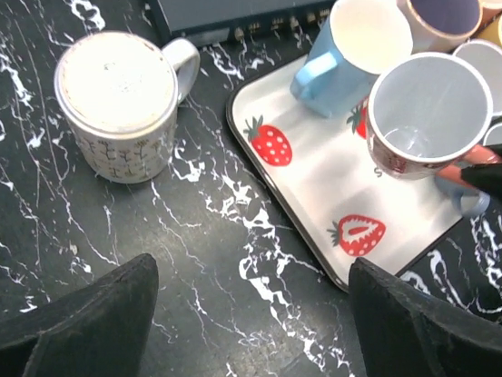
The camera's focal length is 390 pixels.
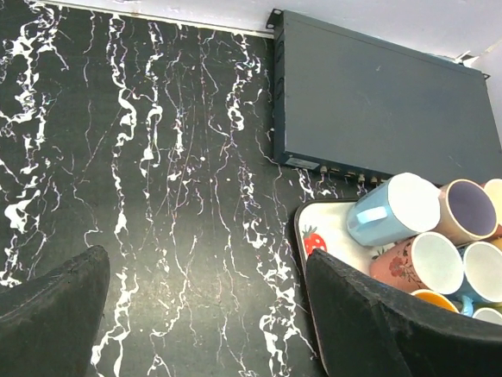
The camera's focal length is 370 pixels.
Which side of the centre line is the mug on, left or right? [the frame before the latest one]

left

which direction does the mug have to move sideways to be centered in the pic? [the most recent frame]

left

